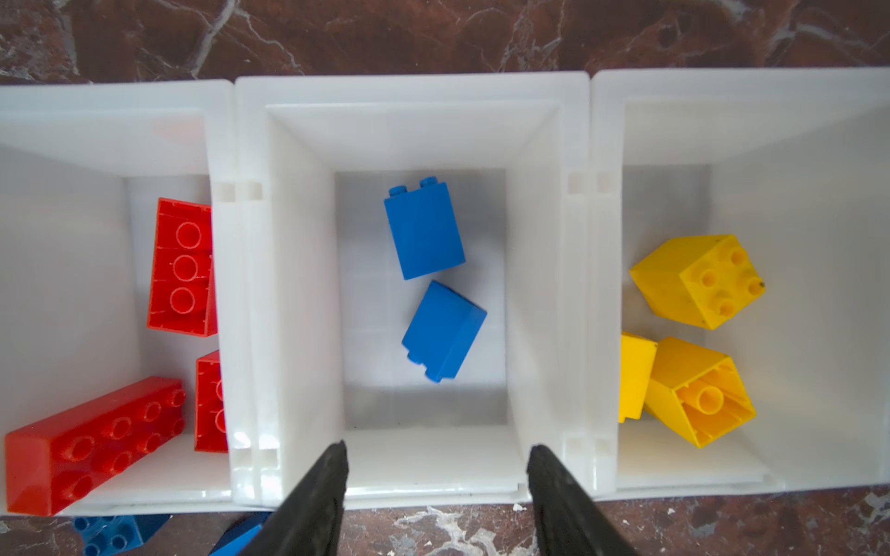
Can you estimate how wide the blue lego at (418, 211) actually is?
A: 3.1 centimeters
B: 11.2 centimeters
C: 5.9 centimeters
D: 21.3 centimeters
A: 3.1 centimeters
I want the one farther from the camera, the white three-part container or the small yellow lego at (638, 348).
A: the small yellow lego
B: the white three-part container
A: the small yellow lego
